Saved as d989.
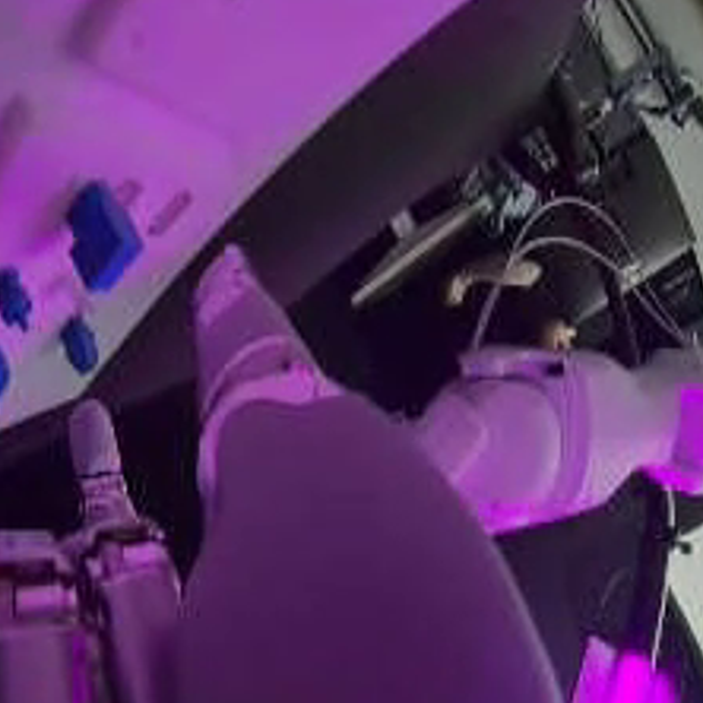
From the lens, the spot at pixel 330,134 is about 25.9 cm away.
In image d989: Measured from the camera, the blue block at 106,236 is 12.2 cm away.
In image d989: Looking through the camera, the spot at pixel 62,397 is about 28.2 cm away.
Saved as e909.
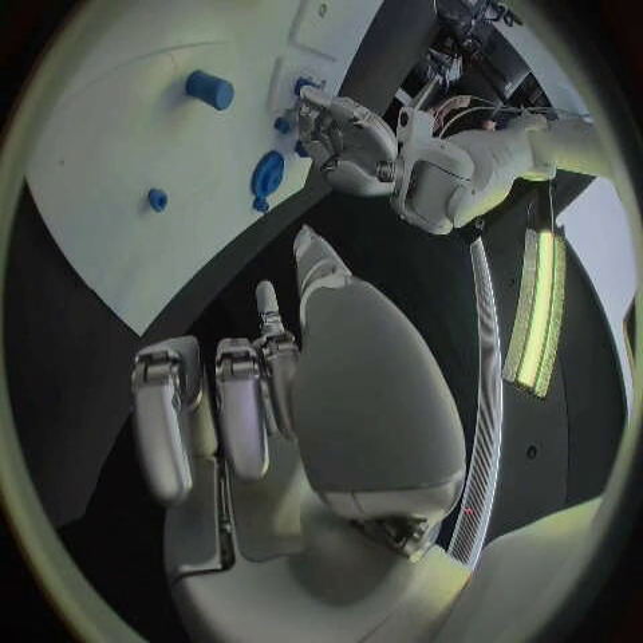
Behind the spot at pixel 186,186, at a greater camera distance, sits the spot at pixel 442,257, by 125.2 cm.
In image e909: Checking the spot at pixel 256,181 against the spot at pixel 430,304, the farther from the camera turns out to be the spot at pixel 430,304.
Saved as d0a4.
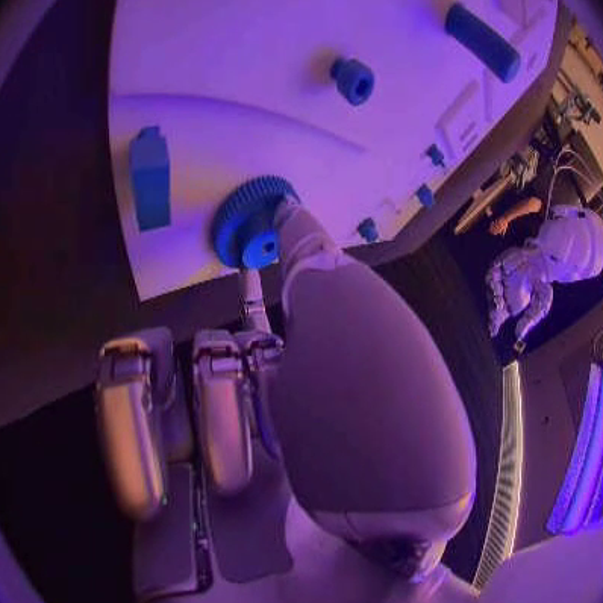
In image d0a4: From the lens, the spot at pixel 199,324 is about 21.4 cm away.
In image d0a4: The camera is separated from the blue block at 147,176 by 4.6 cm.
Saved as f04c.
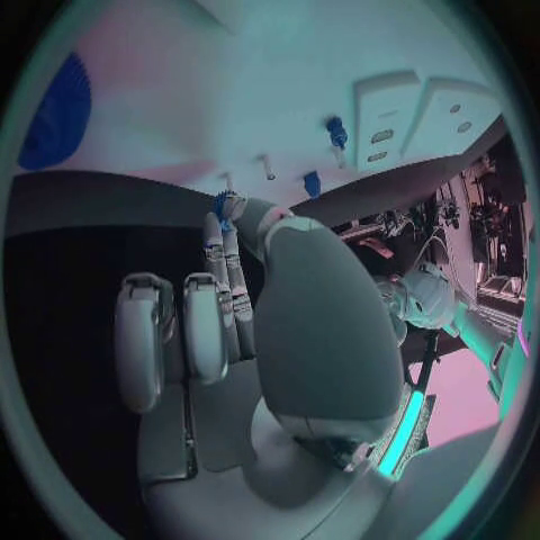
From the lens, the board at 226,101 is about 6.8 cm away.
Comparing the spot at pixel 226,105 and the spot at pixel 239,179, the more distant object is the spot at pixel 239,179.
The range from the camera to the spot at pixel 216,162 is 11.9 cm.
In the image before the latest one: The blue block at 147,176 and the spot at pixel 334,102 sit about 8.1 cm from each other.
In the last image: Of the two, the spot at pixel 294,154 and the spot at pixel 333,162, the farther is the spot at pixel 333,162.
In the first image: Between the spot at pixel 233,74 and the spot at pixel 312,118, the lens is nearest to the spot at pixel 233,74.
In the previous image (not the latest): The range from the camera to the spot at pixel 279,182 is 11.1 cm.
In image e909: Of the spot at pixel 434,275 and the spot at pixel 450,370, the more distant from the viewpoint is the spot at pixel 434,275.
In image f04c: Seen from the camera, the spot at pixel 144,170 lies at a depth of 9.0 cm.
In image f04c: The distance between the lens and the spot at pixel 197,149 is 9.6 cm.
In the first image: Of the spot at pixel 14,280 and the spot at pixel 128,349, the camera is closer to the spot at pixel 14,280.
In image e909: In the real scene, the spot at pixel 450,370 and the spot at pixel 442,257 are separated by 85.8 cm, point to point.
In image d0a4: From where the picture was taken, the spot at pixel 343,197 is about 16.8 cm away.
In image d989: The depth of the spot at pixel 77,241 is 12.4 cm.
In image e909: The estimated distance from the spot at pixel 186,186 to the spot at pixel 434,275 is 155.3 cm.
